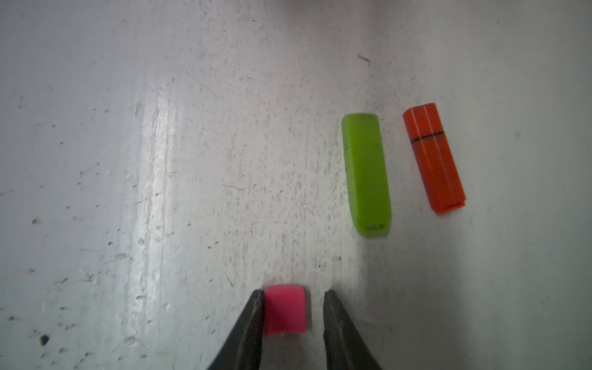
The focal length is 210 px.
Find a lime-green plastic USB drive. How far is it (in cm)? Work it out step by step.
Pixel: (360, 126)
Edge pixels: (346, 176), (386, 171)
Span in the image = sqrt((386 - 346)**2 + (176 - 171)**2) = 40 px
True span ~ 2.0 cm
Distance from the camera = focal length * true span / span in the image = 210 * 2.0 / 40 = 10.5 cm
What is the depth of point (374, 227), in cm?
10.1
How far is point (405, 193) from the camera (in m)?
0.114
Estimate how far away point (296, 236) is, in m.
0.104
